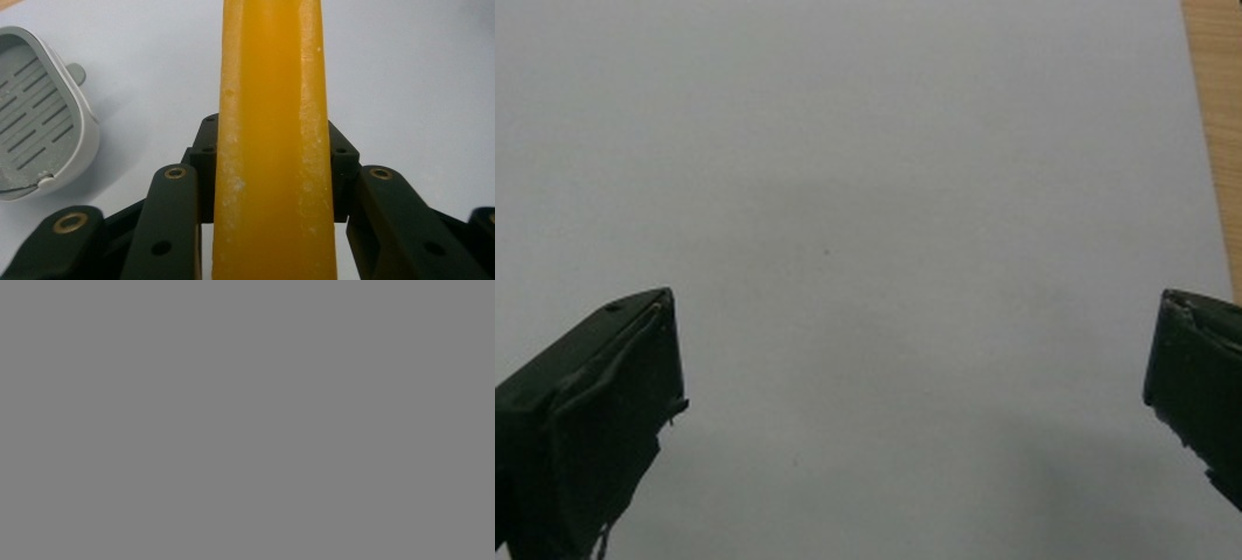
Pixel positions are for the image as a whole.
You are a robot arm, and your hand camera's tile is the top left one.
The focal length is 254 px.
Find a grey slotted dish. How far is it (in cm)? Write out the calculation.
Position in the image: (36, 117)
Endpoints: (49, 49), (49, 192)
Size in pixels = 192 - 49 = 143 px
Real size ~ 10.2 cm
Depth = focal length * real size / size in pixels = 254 * 10.2 / 143 = 18.1 cm
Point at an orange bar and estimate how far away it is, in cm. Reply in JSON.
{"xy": [274, 140], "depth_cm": 7.4}
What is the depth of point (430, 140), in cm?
24.8
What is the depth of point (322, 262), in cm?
6.7
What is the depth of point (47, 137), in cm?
18.0
